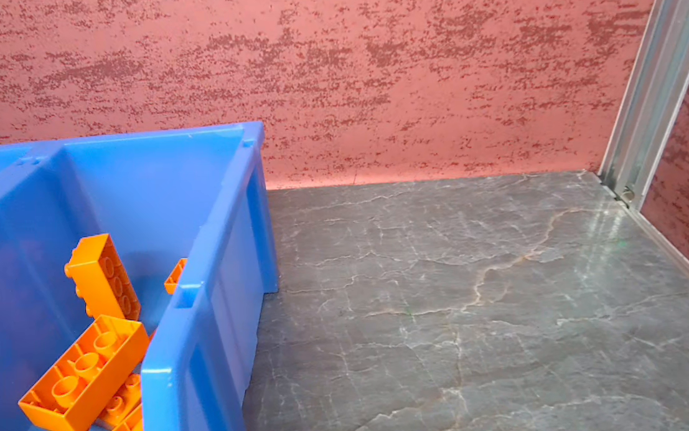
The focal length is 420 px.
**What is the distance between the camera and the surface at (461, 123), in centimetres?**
46.3 cm

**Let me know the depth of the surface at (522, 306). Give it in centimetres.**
29.5 cm

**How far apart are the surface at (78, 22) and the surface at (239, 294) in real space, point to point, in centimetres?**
33.9 cm

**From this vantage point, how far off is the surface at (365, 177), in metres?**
0.491 m

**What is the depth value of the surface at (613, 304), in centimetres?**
29.4 cm

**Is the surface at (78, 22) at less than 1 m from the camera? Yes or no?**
Yes

